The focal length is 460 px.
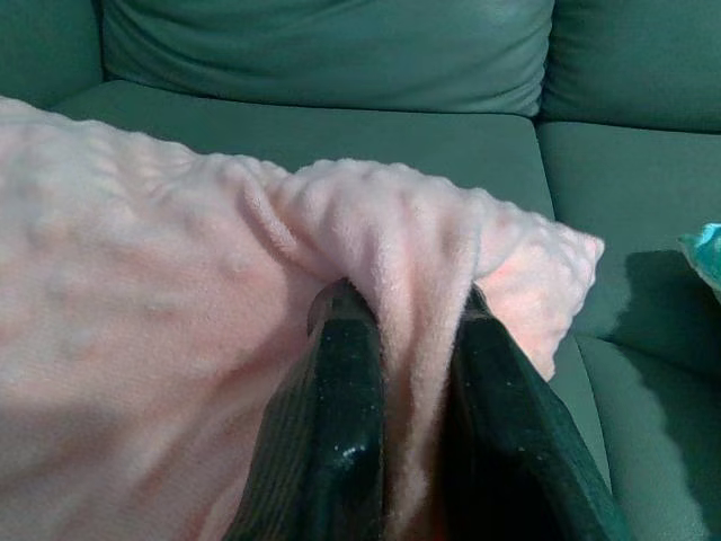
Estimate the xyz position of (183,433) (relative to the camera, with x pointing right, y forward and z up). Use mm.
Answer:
(-37, 96, -34)

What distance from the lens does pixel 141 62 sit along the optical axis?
0.504 m

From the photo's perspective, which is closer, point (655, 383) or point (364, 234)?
point (364, 234)

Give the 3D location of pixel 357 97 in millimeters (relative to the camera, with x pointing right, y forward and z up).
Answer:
(-4, 485, 179)

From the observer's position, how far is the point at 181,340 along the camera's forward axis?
0.104 m

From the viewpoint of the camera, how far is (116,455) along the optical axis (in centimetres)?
9.4

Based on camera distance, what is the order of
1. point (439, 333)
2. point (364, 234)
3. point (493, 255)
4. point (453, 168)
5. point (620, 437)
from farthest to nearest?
point (453, 168) > point (620, 437) > point (493, 255) > point (364, 234) > point (439, 333)

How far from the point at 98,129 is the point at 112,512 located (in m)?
0.129

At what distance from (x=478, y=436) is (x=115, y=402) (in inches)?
3.06

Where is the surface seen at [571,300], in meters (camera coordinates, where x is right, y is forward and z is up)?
(0.062, 0.135, -0.010)

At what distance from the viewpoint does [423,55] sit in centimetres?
46.3

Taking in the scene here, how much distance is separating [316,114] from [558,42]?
10.43 inches

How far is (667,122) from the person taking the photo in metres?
0.477

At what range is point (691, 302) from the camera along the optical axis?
0.304 m

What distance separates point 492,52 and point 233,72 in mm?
270

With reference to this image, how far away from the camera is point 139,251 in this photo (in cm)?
11.2

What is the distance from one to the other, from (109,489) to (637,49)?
54.6 cm

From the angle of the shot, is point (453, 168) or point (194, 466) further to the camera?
point (453, 168)

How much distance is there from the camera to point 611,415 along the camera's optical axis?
26.2cm

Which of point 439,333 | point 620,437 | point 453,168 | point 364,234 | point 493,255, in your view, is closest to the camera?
point 439,333

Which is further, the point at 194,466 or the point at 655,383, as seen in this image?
the point at 655,383

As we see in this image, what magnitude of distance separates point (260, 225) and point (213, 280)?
1.8 cm

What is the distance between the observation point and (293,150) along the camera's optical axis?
0.443 meters
